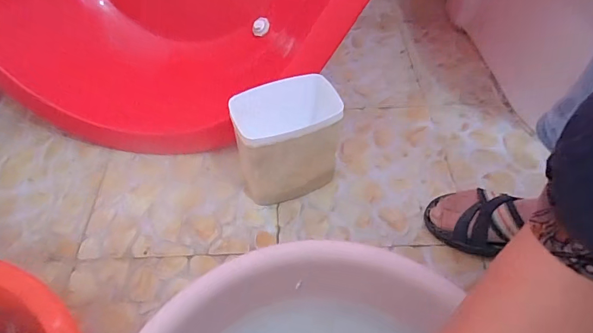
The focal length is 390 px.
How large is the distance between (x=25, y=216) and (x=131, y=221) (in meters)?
0.168

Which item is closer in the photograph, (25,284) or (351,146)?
(25,284)

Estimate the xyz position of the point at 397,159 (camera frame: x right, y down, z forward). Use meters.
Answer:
(0.177, -0.013, 0.678)

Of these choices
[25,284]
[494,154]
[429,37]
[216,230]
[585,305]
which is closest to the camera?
[585,305]

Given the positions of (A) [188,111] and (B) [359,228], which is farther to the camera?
(A) [188,111]

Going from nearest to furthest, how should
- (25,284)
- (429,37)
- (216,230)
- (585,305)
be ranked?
1. (585,305)
2. (25,284)
3. (216,230)
4. (429,37)

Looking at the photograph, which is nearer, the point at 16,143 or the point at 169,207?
the point at 169,207

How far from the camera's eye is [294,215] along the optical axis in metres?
0.610

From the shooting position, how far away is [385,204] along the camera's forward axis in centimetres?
62.3

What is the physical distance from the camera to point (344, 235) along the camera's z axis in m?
0.592

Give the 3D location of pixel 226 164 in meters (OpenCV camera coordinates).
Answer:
(-0.120, -0.004, 0.667)

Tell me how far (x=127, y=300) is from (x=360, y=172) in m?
0.404

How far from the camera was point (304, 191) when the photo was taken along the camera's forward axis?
2.048 ft

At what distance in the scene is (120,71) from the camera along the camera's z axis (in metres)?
0.732

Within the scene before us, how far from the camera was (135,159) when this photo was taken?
0.675 m

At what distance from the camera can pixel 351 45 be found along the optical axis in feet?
2.812

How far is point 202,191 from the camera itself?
2.081ft

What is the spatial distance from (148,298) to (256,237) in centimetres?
17.1

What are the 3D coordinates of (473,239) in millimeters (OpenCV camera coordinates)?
(254, 105, 554)

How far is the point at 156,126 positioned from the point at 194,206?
0.159 metres

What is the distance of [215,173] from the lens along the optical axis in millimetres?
657

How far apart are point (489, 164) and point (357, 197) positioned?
0.792 ft

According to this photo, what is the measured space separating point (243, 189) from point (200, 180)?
0.076m
